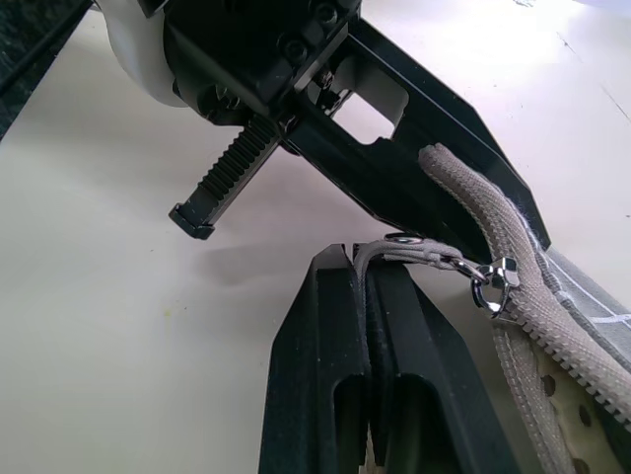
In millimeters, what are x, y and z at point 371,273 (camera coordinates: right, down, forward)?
(12, 7, 77)

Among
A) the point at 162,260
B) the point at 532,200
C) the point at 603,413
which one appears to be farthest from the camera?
the point at 162,260

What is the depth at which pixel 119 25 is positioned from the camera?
0.287 ft

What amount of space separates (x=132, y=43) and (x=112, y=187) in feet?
0.218

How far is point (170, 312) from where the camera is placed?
4.73 inches

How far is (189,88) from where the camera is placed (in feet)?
0.331

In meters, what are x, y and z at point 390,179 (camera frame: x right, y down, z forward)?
(0.020, -0.014, 0.095)

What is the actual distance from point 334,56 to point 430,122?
31 millimetres

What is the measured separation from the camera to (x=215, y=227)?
0.455 ft

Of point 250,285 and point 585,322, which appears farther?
point 250,285

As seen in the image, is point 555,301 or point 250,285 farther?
point 250,285

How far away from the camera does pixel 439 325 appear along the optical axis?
0.068 meters

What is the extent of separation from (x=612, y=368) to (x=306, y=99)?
3.35 inches

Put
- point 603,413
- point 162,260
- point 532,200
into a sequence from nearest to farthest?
1. point 603,413
2. point 532,200
3. point 162,260

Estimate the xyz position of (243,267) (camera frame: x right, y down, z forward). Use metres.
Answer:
(-0.023, 0.010, 0.132)

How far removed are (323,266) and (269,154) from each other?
5.2 centimetres

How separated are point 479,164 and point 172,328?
0.097 metres

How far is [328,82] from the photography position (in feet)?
0.373

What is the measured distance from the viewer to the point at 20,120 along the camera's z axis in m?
0.158

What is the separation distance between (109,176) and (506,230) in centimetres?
13.4

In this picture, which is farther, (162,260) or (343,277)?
(162,260)

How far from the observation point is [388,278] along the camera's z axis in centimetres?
7.5

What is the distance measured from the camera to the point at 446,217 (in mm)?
93
